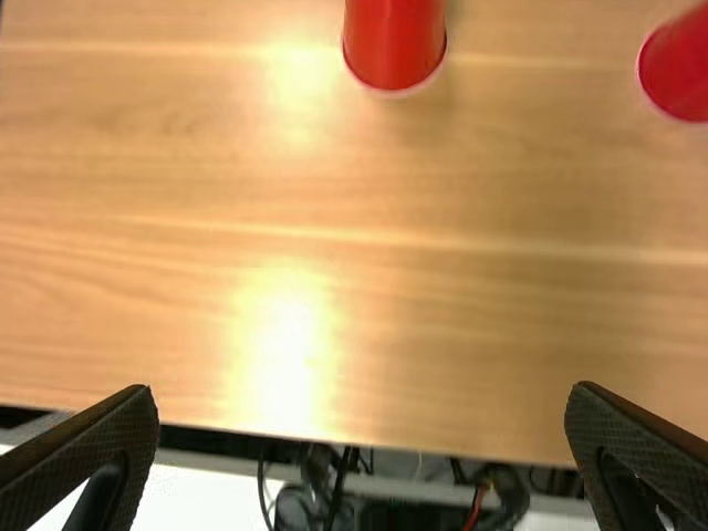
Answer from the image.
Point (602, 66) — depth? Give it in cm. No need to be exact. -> about 37 centimetres
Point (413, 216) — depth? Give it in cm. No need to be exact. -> about 38 centimetres
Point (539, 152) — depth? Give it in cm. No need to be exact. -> about 37 centimetres
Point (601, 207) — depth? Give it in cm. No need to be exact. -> about 37 centimetres
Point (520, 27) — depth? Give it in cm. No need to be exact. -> about 38 centimetres
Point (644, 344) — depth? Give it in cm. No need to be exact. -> about 36 centimetres
